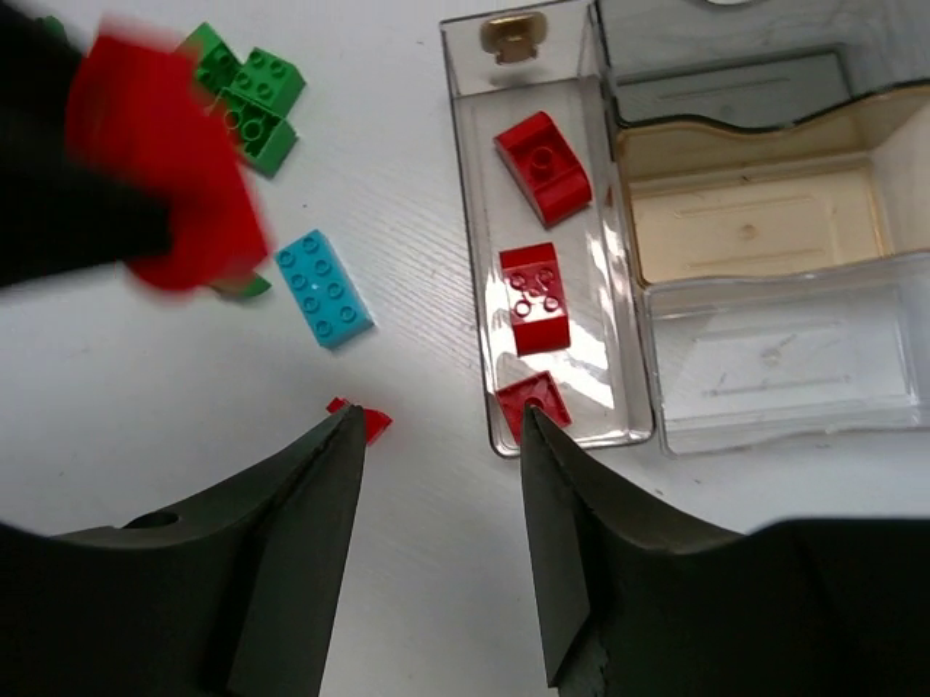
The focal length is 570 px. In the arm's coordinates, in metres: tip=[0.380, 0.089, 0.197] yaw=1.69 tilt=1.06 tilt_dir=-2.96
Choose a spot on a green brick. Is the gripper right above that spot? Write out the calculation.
Green brick: at (266, 80)
Spot straight below the gripper: (487, 438)
Offset right in the picture: about -0.136 m
Offset up in the picture: about 0.219 m
Picture right, in the arm's axes = (cos(yaw), sin(yaw)) = (cos(1.69), sin(1.69)) = (-0.119, 0.993)
Picture up, in the arm's axes = (-sin(yaw), cos(yaw)) = (-0.993, -0.119)
Move = offset right * picture right + offset up * picture up = -0.136 * (-0.119, 0.993) + 0.219 * (-0.993, -0.119) = (-0.201, -0.161) m
New position = tip + move = (0.380, 0.089) + (-0.201, -0.161) = (0.179, -0.072) m
Distance to move = sqrt((-0.201)^2 + (-0.161)^2) = 0.258 m
Lined up (within 0.02 m)? 0.258 >= 0.02, so no
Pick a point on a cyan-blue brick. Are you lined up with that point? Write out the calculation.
Cyan-blue brick: at (327, 298)
Spot straight below the gripper: (487, 438)
Offset right in the picture: about -0.091 m
Offset up in the picture: about 0.079 m
Picture right, in the arm's axes = (cos(yaw), sin(yaw)) = (cos(1.69), sin(1.69)) = (-0.119, 0.993)
Picture up, in the arm's axes = (-sin(yaw), cos(yaw)) = (-0.993, -0.119)
Move = offset right * picture right + offset up * picture up = -0.091 * (-0.119, 0.993) + 0.079 * (-0.993, -0.119) = (-0.068, -0.100) m
New position = tip + move = (0.380, 0.089) + (-0.068, -0.100) = (0.312, -0.011) m
Distance to move = sqrt((-0.068)^2 + (-0.100)^2) = 0.121 m
Lined up (within 0.02 m)? 0.121 >= 0.02, so no
